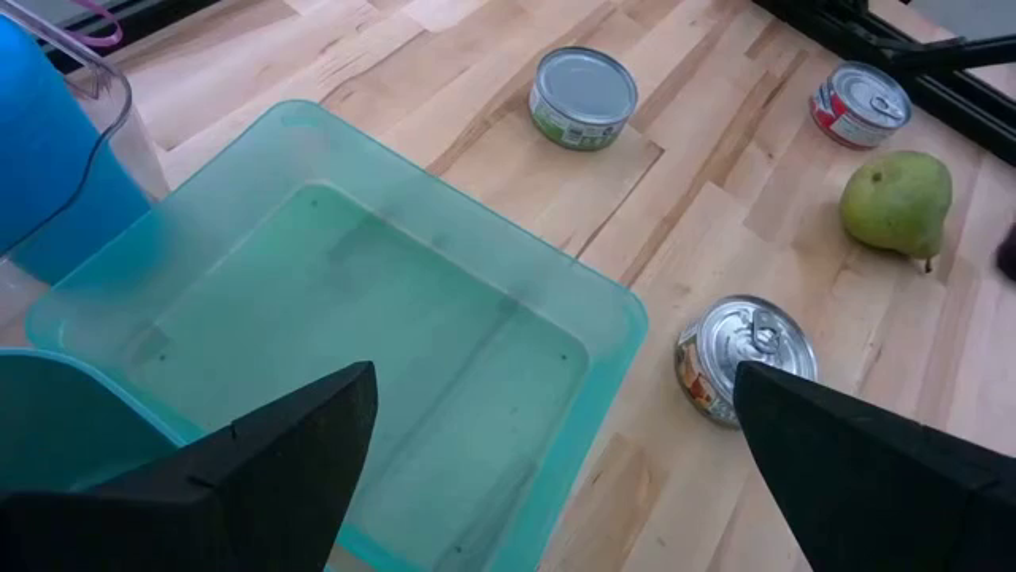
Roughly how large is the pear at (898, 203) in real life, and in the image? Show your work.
Real span ≈ 7.7 cm
Endpoints: (880, 246), (921, 153)
Span in pixels = sqrt((921 - 880)^2 + (246 - 153)^2) = 102 px
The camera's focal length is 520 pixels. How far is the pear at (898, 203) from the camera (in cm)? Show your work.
Distance = focal length * real span / span in pixels = 520 * 7.7 / 102 = 39.3 cm
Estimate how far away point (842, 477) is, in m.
0.077
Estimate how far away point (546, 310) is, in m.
0.350
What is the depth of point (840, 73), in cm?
49.5
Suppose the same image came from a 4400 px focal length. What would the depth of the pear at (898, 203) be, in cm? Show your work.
Distance = focal length * real span / span in pixels = 4400 * 7.7 / 102 = 332.2 cm
